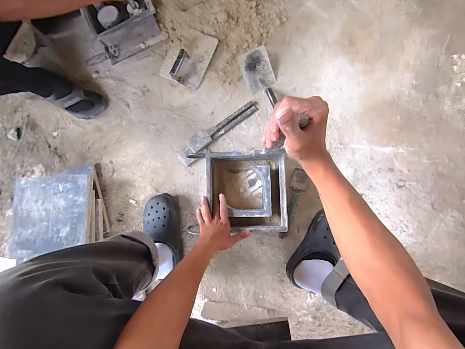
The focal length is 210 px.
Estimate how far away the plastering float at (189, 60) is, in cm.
78.0
